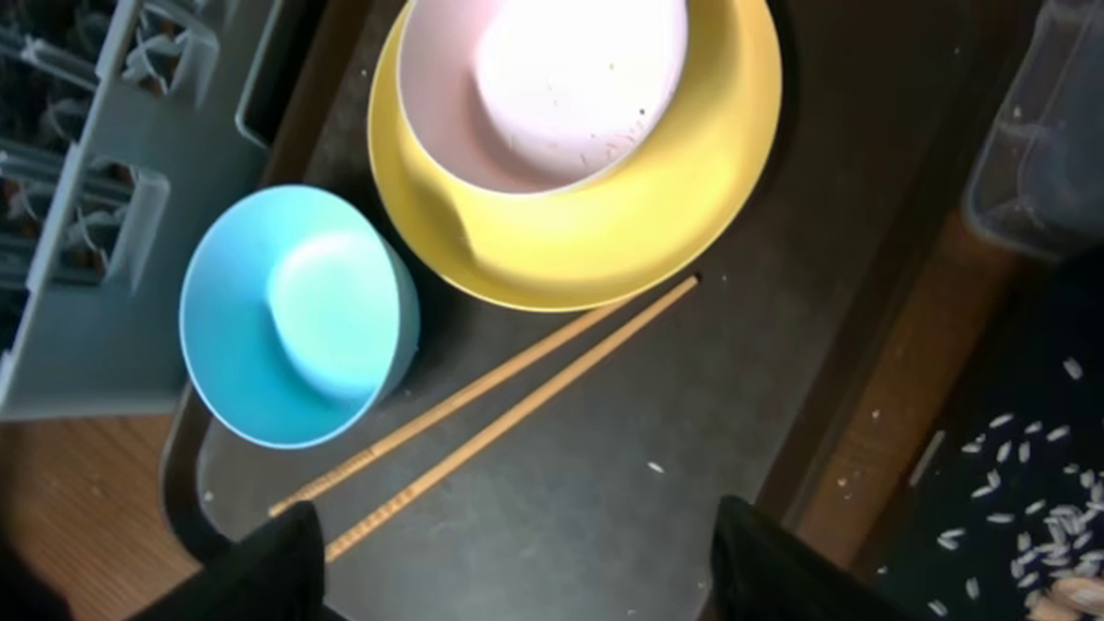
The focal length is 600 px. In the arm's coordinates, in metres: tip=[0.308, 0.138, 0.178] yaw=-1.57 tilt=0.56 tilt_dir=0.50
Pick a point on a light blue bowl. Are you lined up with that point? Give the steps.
Light blue bowl: pixel (299, 314)
Where the gripper would land: (626, 432)
Gap right in the picture ≈ -0.174 m
Gap up in the picture ≈ 0.057 m
Picture right, in the arm's axes = (cos(yaw), sin(yaw)) = (cos(-1.57), sin(-1.57)) = (0.001, -1.000)
Picture up, in the arm's axes = (-sin(yaw), cos(yaw)) = (1.000, 0.001)
Move = gap right × picture right + gap up × picture up = -0.174 × (0.001, -1.000) + 0.057 × (1.000, 0.001) = (0.057, 0.174) m
Goal = tip + move = (0.308, 0.138) + (0.057, 0.174) = (0.365, 0.312) m
Distance to move = √(0.057² + 0.174²) = 0.183 m
Lined up (within 0.02 m)? 0.183 ≥ 0.02, so no
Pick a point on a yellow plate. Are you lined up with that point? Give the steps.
Yellow plate: pixel (567, 251)
Where the gripper would land: (626, 432)
Gap right in the picture ≈ -0.026 m
Gap up in the picture ≈ 0.083 m
Picture right, in the arm's axes = (cos(yaw), sin(yaw)) = (cos(-1.57), sin(-1.57)) = (0.001, -1.000)
Picture up, in the arm's axes = (-sin(yaw), cos(yaw)) = (1.000, 0.001)
Move = gap right × picture right + gap up × picture up = -0.026 × (0.001, -1.000) + 0.083 × (1.000, 0.001) = (0.083, 0.026) m
Goal = tip + move = (0.308, 0.138) + (0.083, 0.026) = (0.391, 0.164) m
Distance to move = √(0.083² + 0.026²) = 0.087 m
Lined up (within 0.02 m)? 0.087 ≥ 0.02, so no
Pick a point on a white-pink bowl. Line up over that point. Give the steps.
White-pink bowl: pixel (538, 76)
Where the gripper would land: (626, 432)
Gap right in the picture ≈ -0.039 m
Gap up in the picture ≈ 0.166 m
Picture right, in the arm's axes = (cos(yaw), sin(yaw)) = (cos(-1.57), sin(-1.57)) = (0.001, -1.000)
Picture up, in the arm's axes = (-sin(yaw), cos(yaw)) = (1.000, 0.001)
Move = gap right × picture right + gap up × picture up = -0.039 × (0.001, -1.000) + 0.166 × (1.000, 0.001) = (0.166, 0.039) m
Goal = tip + move = (0.308, 0.138) + (0.166, 0.039) = (0.474, 0.177) m
Distance to move = √(0.166² + 0.039²) = 0.171 m
Lined up already (within 0.02 m)? 0.171 ≥ 0.02, so no
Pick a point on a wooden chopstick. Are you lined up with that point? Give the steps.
Wooden chopstick: pixel (628, 330)
Where the gripper would land: (626, 432)
Gap right in the picture ≈ 0.001 m
Gap up in the picture ≈ 0.046 m
Picture right, in the arm's axes = (cos(yaw), sin(yaw)) = (cos(-1.57), sin(-1.57)) = (0.001, -1.000)
Picture up, in the arm's axes = (-sin(yaw), cos(yaw)) = (1.000, 0.001)
Move = gap right × picture right + gap up × picture up = 0.001 × (0.001, -1.000) + 0.046 × (1.000, 0.001) = (0.046, -0.001) m
Goal = tip + move = (0.308, 0.138) + (0.046, -0.001) = (0.354, 0.137) m
Distance to move = √(0.046² + (-0.001)²) = 0.046 m
Lined up (within 0.02 m)? 0.046 ≥ 0.02, so no
